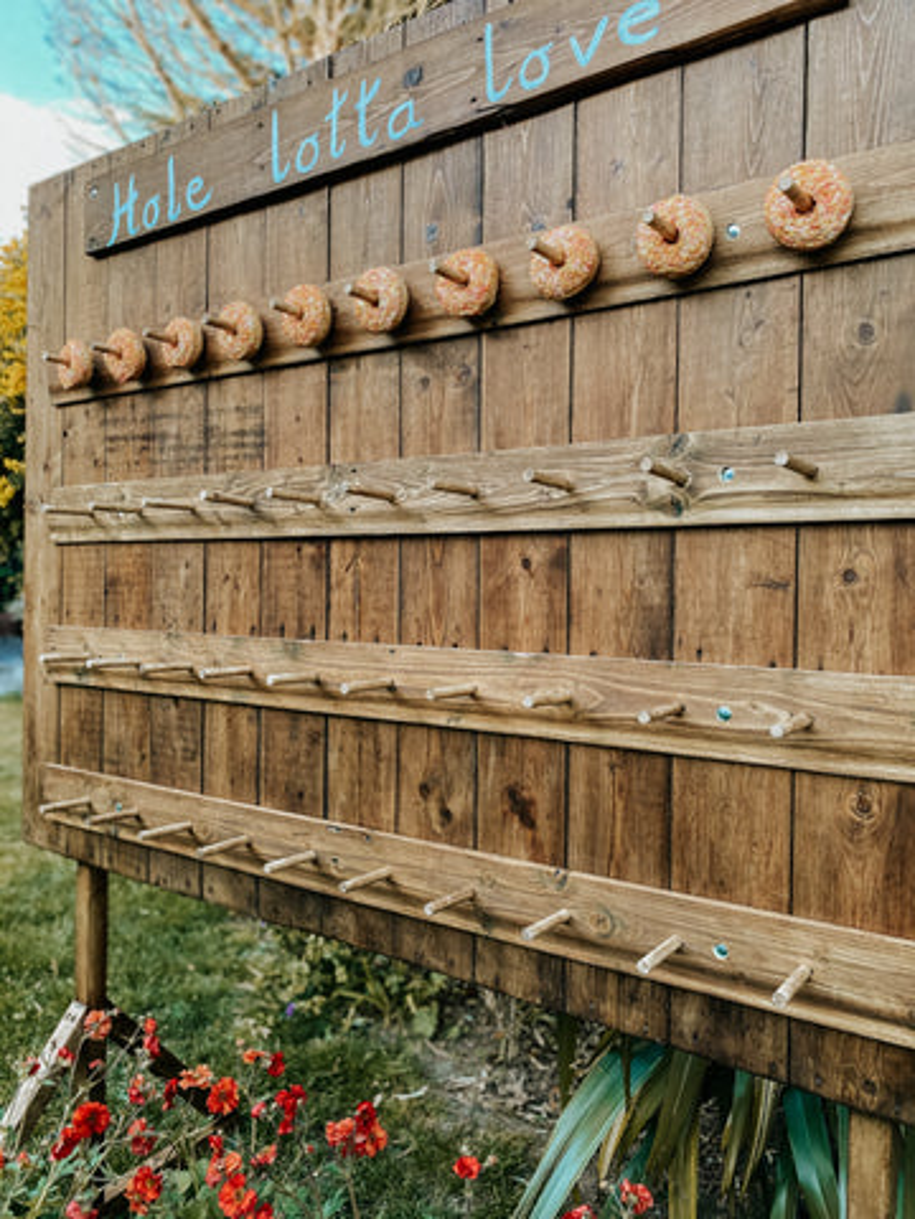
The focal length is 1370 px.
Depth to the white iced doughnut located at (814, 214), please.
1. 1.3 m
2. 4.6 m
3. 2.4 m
1
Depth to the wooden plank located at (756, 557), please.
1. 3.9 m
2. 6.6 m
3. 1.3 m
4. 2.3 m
3
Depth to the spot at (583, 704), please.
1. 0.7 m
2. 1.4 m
2
